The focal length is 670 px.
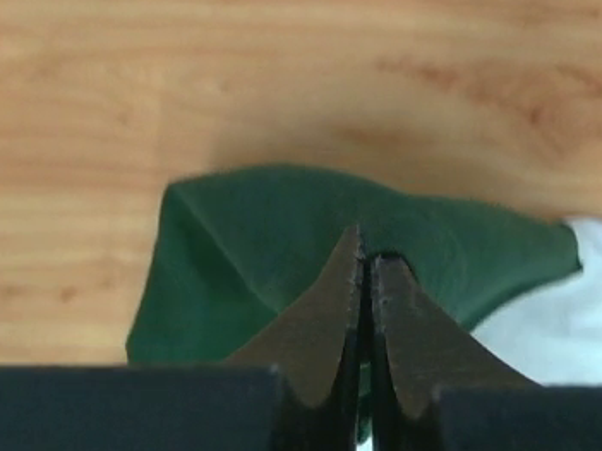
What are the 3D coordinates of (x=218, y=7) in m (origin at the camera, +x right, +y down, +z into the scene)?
(-0.044, -0.118, 0.359)

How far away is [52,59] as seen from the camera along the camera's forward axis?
0.372m

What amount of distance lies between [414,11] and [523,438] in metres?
0.342

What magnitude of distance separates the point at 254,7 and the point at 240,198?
0.340 feet

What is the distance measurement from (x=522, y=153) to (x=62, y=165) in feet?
0.814

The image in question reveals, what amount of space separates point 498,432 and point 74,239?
0.370m

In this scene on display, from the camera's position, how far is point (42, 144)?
0.376 m

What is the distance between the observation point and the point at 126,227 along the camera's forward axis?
1.227ft

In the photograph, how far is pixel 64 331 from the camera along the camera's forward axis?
38.2 cm

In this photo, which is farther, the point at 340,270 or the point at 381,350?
the point at 340,270

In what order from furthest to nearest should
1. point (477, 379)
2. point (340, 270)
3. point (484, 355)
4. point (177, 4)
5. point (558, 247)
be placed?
point (177, 4) > point (558, 247) > point (340, 270) > point (484, 355) > point (477, 379)

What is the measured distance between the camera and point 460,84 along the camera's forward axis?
13.63 inches

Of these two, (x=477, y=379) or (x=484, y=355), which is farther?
(x=484, y=355)

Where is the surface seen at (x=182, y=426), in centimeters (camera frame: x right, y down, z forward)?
(-0.6, 0.9, 3.4)

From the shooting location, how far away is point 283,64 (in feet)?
1.171

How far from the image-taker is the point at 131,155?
371mm

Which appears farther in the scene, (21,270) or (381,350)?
(21,270)

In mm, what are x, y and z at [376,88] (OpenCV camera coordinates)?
(41, -73, 352)

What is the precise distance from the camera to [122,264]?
37.6cm

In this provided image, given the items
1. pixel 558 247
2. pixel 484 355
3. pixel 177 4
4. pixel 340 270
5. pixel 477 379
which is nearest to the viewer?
pixel 477 379

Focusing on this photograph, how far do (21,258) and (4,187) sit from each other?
0.039m

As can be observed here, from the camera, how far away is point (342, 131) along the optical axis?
35.6cm

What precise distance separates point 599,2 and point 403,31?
106 millimetres
